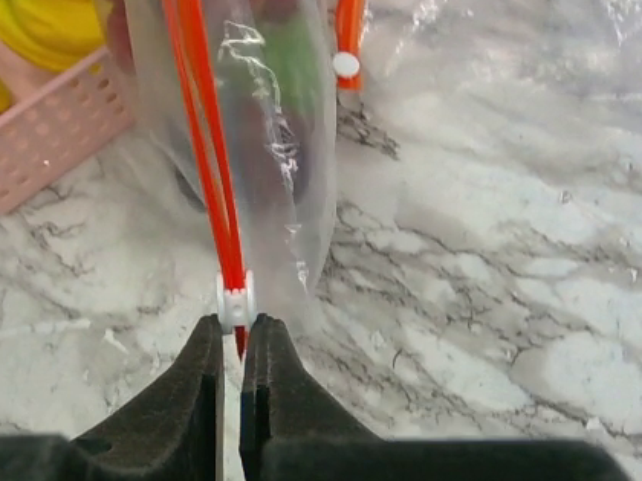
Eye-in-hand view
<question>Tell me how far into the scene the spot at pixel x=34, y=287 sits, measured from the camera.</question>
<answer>36 centimeters</answer>
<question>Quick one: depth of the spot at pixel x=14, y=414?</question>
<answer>34 centimeters</answer>
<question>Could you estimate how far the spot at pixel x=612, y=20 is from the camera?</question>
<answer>42 centimeters</answer>
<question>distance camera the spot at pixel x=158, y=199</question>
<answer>38 centimeters</answer>
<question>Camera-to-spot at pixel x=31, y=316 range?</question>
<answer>36 centimeters</answer>
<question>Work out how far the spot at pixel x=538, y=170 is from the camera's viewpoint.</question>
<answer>38 centimeters</answer>
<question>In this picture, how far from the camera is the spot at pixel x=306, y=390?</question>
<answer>10 centimeters</answer>
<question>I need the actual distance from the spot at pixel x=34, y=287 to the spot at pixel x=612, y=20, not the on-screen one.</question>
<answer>42 centimeters</answer>
